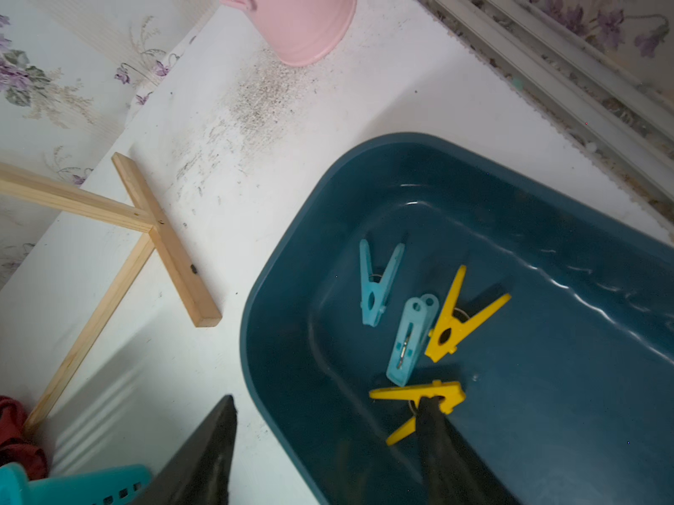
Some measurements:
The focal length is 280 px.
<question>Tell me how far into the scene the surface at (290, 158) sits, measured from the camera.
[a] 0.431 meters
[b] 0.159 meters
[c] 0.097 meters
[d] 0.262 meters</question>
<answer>[d] 0.262 meters</answer>
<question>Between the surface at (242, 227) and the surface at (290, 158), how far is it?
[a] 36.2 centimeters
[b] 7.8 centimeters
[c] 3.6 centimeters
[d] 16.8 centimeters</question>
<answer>[b] 7.8 centimeters</answer>
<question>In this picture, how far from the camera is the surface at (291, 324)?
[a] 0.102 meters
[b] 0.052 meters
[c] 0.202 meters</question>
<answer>[c] 0.202 meters</answer>
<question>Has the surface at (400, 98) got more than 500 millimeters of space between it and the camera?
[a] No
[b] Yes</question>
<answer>[a] No</answer>
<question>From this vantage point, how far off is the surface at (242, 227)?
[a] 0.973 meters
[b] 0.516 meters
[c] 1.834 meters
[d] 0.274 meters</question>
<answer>[d] 0.274 meters</answer>
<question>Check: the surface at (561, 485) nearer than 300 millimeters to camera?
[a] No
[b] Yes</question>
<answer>[b] Yes</answer>
